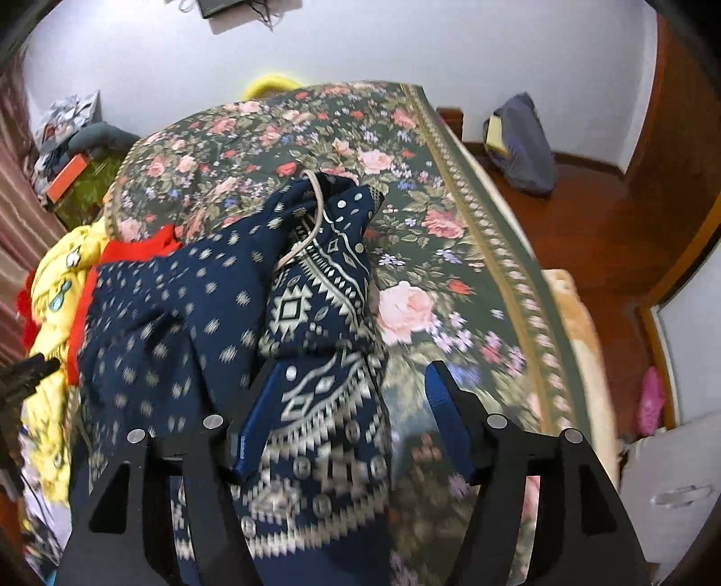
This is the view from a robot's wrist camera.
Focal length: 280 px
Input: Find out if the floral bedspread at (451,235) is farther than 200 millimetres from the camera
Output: yes
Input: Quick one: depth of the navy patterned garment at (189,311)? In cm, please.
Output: ~20.0 centimetres
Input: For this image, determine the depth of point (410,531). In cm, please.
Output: ~13.3 centimetres
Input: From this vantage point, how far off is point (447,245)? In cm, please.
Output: ~28.2 centimetres
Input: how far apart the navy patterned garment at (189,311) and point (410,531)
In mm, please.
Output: ~233 millimetres
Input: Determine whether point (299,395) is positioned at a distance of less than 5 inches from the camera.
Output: no
